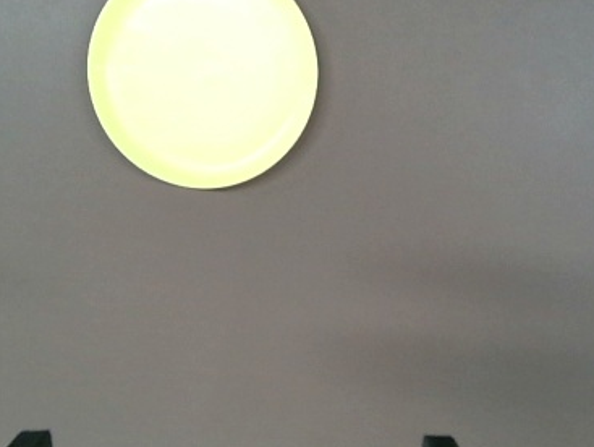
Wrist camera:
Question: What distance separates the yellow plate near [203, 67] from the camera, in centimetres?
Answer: 51.3 centimetres

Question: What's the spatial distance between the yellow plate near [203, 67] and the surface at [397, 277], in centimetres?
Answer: 24.4 centimetres

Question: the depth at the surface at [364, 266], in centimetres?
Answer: 54.8 centimetres

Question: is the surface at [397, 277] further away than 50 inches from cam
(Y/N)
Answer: N

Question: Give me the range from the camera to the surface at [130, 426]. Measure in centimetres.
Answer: 57.9 centimetres

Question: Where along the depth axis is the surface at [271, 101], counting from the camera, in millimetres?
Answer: 516 millimetres

